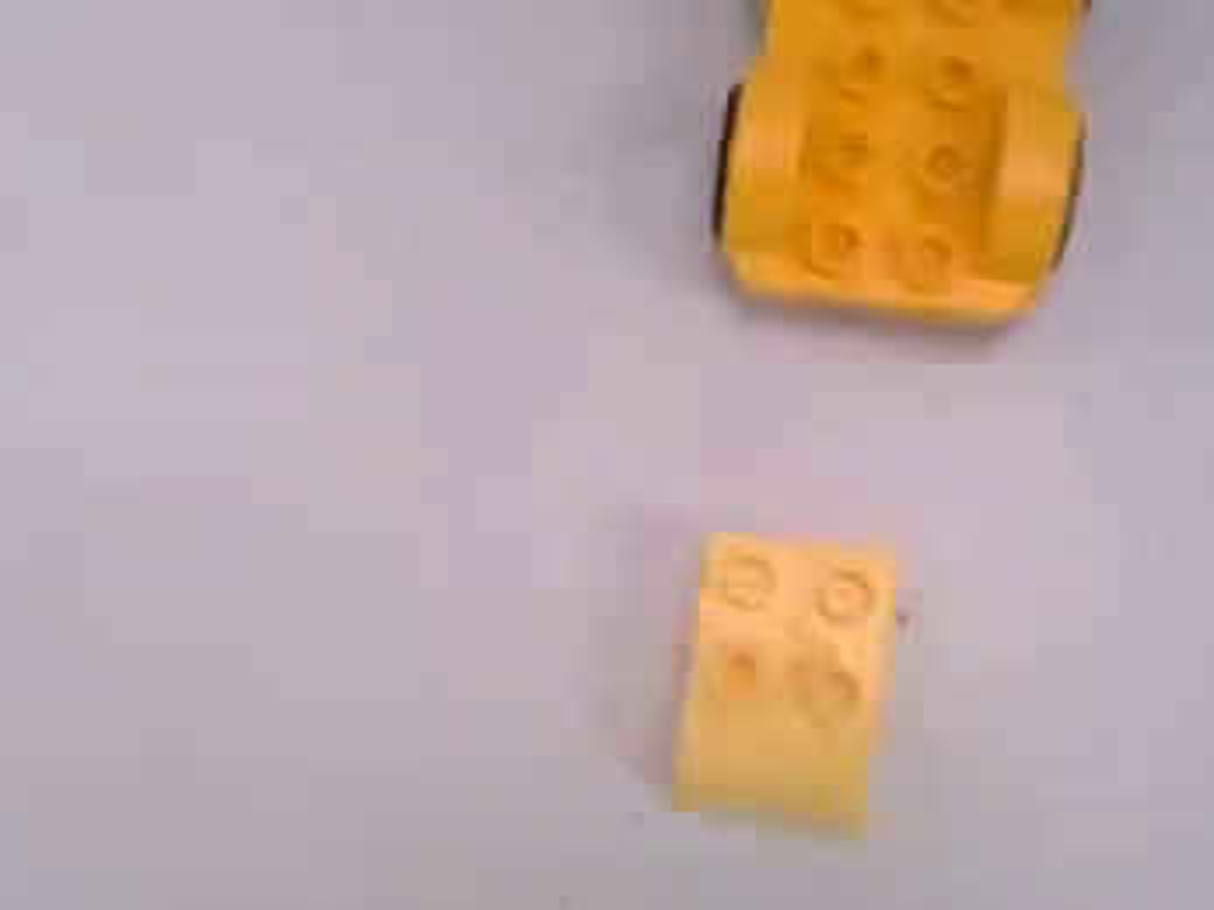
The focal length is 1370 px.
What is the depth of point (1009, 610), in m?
0.240
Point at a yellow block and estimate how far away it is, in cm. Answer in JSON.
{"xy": [792, 617], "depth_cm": 22.6}
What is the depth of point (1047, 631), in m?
0.239
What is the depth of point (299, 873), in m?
0.249
